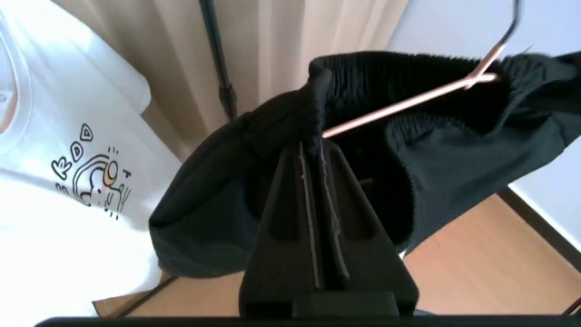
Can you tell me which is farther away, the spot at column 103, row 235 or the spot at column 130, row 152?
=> Measured from the camera, the farther of the spot at column 103, row 235 and the spot at column 130, row 152 is the spot at column 130, row 152.
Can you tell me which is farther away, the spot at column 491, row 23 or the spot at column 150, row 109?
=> Measured from the camera, the farther of the spot at column 491, row 23 and the spot at column 150, row 109 is the spot at column 491, row 23.
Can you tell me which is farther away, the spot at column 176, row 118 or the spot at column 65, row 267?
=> Measured from the camera, the farther of the spot at column 176, row 118 and the spot at column 65, row 267 is the spot at column 176, row 118.
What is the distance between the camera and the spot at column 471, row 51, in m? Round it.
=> The spot at column 471, row 51 sits 1.16 m from the camera.
